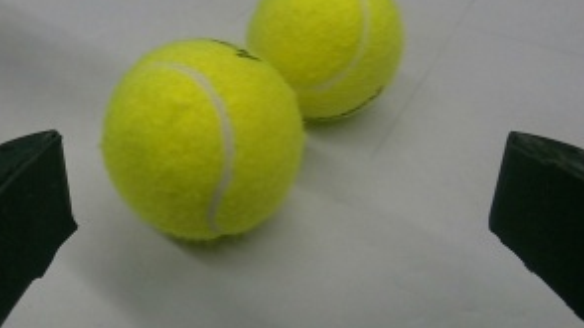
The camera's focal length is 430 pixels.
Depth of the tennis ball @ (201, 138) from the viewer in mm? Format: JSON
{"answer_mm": 119}
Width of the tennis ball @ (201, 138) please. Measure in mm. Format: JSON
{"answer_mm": 62}
